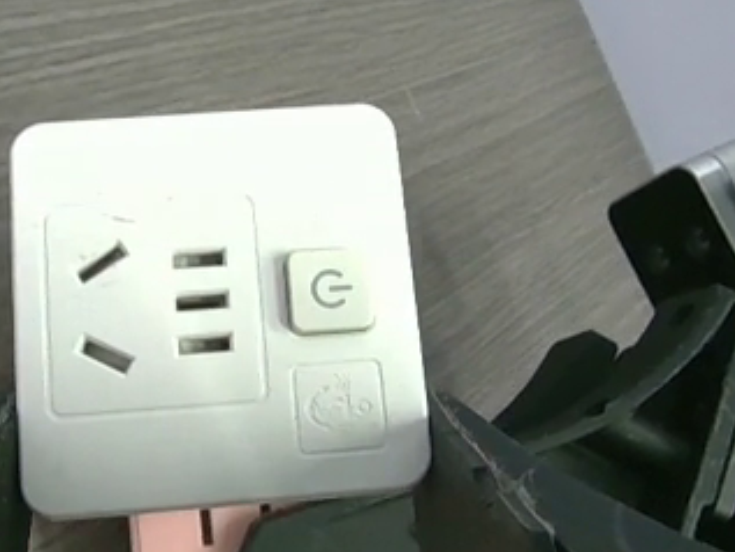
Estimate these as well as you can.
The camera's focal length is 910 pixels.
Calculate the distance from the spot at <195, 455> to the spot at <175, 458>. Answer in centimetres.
0.3cm
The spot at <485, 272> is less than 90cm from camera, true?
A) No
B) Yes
B) Yes
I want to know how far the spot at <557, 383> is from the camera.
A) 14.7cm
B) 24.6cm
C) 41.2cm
B) 24.6cm
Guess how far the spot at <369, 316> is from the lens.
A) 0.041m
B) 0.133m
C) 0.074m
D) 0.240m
B) 0.133m
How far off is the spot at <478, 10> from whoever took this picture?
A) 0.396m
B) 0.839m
A) 0.396m
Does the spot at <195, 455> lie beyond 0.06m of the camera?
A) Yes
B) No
A) Yes
